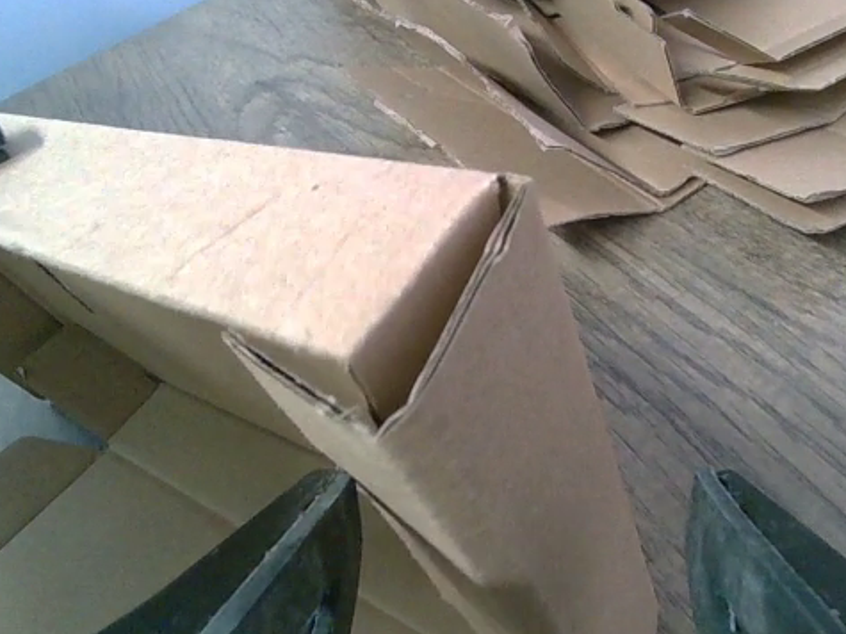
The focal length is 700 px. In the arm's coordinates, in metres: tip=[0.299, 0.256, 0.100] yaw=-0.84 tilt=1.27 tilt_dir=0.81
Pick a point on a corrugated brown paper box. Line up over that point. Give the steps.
Corrugated brown paper box: pixel (243, 312)
Where the gripper would land: (522, 510)
Gap right in the image ~ -0.018 m
Gap up in the image ~ 0.000 m
Image right, in the arm's axes = (cos(yaw), sin(yaw)) = (cos(-0.84), sin(-0.84)) = (0.667, -0.745)
Image up, in the arm's axes = (-sin(yaw), cos(yaw)) = (0.745, 0.667)
Move = gap right * image right + gap up * image up = -0.018 * (0.667, -0.745) + 0.000 * (0.745, 0.667) = (-0.012, 0.013) m
Target = tip + move = (0.299, 0.256) + (-0.012, 0.013) = (0.287, 0.269) m
Distance to move = sqrt((-0.012)**2 + 0.013**2) = 0.018 m
Lined up before the move (within 0.02 m)? 0.018 < 0.02, so yes
